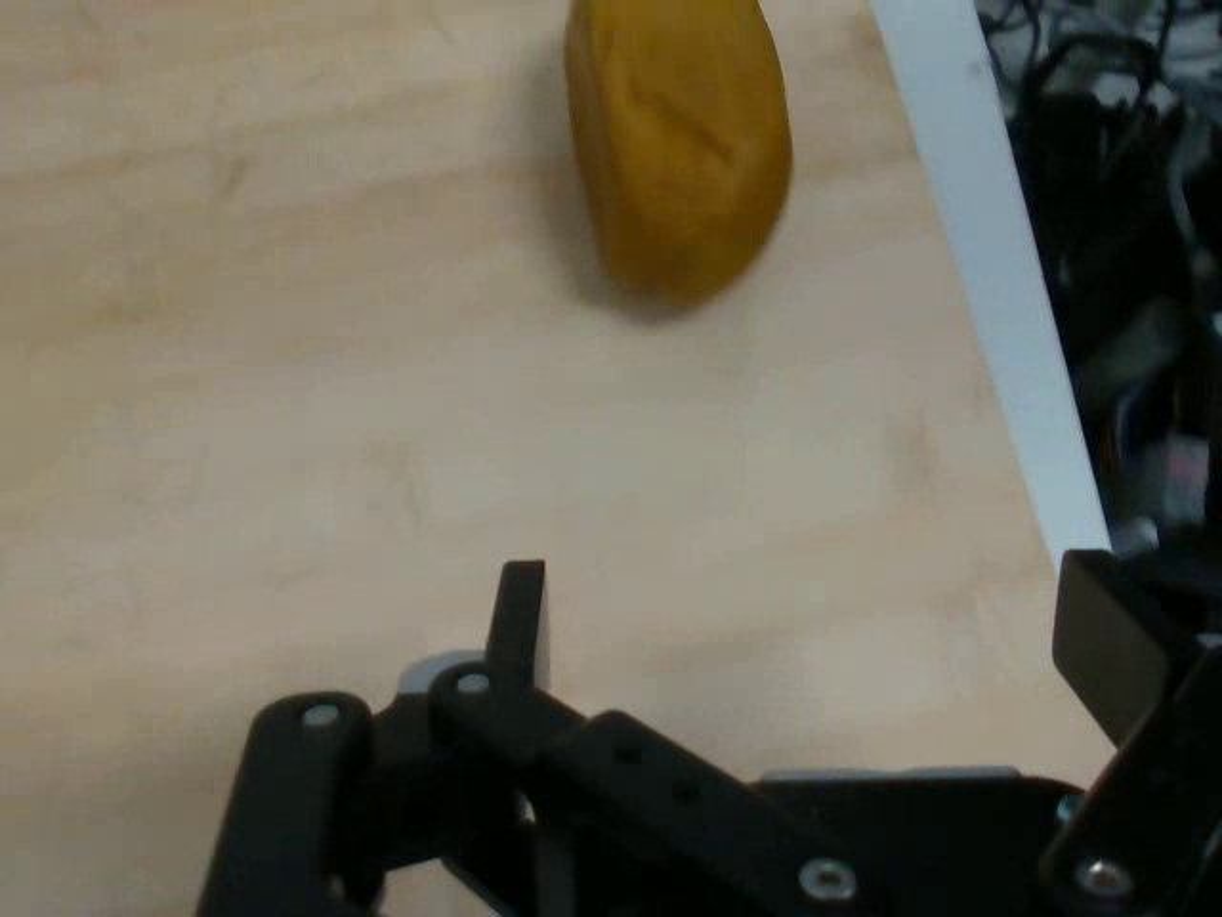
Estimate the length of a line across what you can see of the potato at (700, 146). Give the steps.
Physical size ≈ 5.4 cm
Opposite edges: (577, 158), (791, 139)
Size in pixels = √((791 − 577)² + (158 − 139)²) = 215 px
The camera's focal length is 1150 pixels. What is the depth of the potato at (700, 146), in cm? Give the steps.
Depth = focal length × physical size / size in pixels = 1150 × 5.4 / 215 = 28.9 cm
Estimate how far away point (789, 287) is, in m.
0.31
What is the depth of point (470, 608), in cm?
28.5
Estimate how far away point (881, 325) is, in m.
0.31
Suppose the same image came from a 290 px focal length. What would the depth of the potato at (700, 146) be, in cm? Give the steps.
Depth = focal length × physical size / size in pixels = 290 × 5.4 / 215 = 7.3 cm
